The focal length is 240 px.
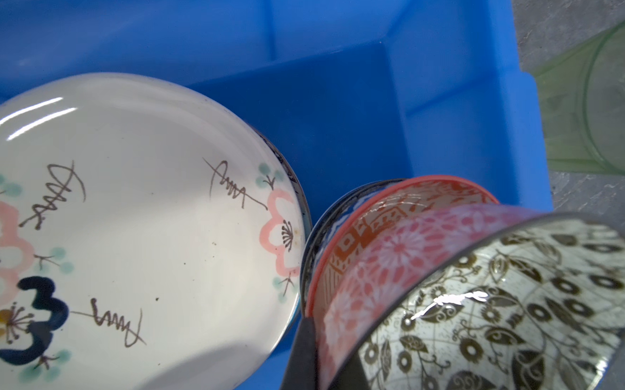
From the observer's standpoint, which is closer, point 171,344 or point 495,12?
point 495,12

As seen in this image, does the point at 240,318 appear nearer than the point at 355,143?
Yes

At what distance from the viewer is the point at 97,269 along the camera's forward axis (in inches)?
6.11

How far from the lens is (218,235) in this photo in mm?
166

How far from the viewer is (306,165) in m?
0.197

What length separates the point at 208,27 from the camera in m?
0.128

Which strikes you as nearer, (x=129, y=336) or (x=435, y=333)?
(x=435, y=333)

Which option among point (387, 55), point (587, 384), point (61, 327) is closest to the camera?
point (587, 384)

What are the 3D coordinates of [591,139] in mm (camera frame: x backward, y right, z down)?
(-130, 156, -29)

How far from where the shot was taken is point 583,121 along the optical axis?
0.421ft

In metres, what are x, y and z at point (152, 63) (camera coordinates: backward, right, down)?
(-0.145, -0.094, -0.072)

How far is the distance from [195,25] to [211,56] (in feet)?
0.098

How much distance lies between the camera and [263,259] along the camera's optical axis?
0.555 ft

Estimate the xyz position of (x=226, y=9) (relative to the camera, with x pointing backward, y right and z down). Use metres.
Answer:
(-0.120, -0.042, -0.085)

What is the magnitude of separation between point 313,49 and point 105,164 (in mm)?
157

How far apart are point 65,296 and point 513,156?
265 millimetres

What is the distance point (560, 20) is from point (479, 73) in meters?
0.201

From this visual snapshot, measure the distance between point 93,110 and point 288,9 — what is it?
0.399 feet

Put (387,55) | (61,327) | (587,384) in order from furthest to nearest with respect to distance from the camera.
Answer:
1. (387,55)
2. (61,327)
3. (587,384)

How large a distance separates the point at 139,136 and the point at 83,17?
0.060 m

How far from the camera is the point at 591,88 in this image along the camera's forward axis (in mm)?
126

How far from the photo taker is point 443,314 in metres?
0.126

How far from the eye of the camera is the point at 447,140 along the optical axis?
15.5 cm
